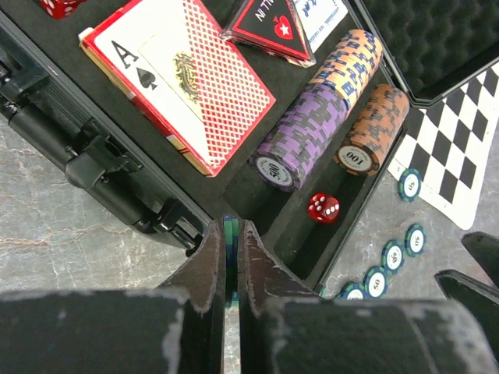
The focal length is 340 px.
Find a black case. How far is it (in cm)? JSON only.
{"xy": [61, 104], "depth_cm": 16.6}
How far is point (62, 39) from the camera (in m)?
0.15
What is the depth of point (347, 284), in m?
0.34
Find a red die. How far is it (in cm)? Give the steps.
Location: (323, 210)
Edges: (308, 203), (339, 213)
Apparent span = √((339 − 308)² + (213 − 203)²) = 33 px
Physical span ≈ 2.4 cm
Distance = focal length × physical span / apparent span = 340 × 2.4 / 33 = 24.7 cm
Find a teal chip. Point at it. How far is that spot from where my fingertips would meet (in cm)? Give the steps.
Where the fingertips would meet: at (234, 230), depth ≈ 14.9 cm
Teal chip: at (411, 177), depth ≈ 38.9 cm
Ahead = object depth − fingertip depth = 38.9 − 14.9 = 24.0 cm
Right of the fingertips ≈ 20.2 cm
Down from the fingertips ≈ -3.1 cm
Straight-line distance = √(ahead² + right² + down²) = √(24.0² + 20.2² + (-3.1)²) = 31.5 cm
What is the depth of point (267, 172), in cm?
22.4
